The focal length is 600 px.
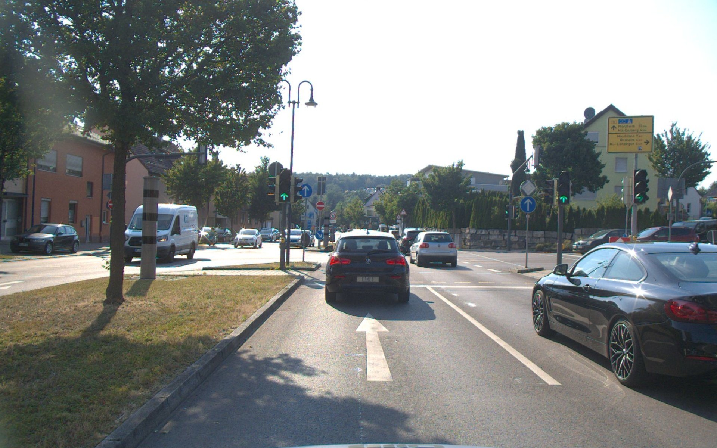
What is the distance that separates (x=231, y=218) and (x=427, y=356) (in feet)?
216

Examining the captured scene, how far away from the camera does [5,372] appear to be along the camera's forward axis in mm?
5820

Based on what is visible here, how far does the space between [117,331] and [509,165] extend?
71595 mm

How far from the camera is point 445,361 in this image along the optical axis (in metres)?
7.03

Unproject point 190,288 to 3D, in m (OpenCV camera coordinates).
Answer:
(-4.06, 1.51, 14.04)

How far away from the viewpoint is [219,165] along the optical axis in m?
55.3

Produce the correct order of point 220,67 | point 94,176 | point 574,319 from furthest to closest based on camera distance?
point 94,176 → point 220,67 → point 574,319

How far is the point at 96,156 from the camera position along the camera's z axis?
44.4 m

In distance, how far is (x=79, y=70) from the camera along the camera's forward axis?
34.7ft

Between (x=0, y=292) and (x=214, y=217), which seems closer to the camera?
(x=0, y=292)

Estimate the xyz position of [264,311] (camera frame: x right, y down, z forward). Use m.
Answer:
(-1.68, 1.46, 10.19)

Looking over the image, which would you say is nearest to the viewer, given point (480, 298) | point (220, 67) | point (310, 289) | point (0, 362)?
point (0, 362)

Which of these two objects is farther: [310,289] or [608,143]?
[608,143]

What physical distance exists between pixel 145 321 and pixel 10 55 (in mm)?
3941

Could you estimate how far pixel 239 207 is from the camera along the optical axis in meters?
71.9

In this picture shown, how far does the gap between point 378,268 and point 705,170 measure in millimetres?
47532

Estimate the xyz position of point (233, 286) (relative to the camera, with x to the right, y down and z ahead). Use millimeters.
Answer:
(-3143, 1519, 14431)

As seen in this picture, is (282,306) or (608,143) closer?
(282,306)

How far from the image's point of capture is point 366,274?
38.4 feet

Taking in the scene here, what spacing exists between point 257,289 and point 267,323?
13.5ft

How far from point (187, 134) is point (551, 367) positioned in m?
8.24

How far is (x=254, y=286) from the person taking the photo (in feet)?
47.6

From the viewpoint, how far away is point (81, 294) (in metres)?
12.1
